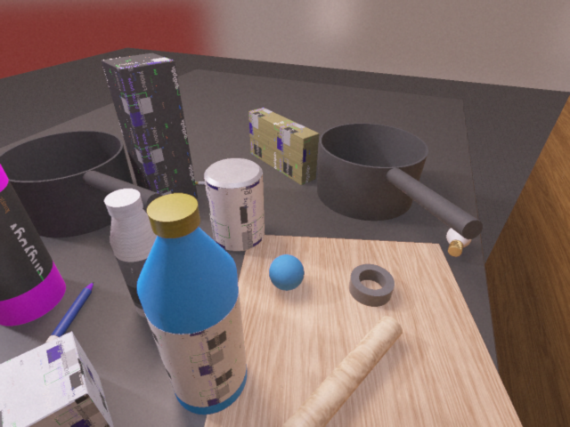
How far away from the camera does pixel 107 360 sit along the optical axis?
338 mm

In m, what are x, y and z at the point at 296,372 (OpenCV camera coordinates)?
(0.011, 0.155, 0.329)

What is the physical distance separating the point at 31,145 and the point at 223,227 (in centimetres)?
35.9

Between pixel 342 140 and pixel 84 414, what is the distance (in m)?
0.527

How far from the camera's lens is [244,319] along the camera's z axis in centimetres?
37.8

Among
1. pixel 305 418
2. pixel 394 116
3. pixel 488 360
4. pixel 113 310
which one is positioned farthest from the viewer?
pixel 394 116

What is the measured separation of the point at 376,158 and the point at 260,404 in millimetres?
474

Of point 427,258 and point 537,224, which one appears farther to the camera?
point 537,224

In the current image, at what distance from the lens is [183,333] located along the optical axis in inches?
8.90

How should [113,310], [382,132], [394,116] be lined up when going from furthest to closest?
1. [394,116]
2. [382,132]
3. [113,310]

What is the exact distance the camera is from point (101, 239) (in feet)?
1.596

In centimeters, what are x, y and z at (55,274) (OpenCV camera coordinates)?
(-26.6, 7.1, 39.1)

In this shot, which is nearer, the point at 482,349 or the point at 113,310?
the point at 482,349

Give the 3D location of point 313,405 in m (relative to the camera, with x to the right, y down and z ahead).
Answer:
(0.024, 0.160, 0.281)

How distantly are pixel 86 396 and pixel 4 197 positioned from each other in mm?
204

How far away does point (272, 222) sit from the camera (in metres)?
0.523

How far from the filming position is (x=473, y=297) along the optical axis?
0.408 metres

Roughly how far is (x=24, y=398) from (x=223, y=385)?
0.140m

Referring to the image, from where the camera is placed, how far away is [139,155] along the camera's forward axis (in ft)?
1.590

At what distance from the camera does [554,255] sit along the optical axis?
819 mm

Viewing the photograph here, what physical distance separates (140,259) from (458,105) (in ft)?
3.251

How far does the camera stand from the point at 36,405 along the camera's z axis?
23.4cm
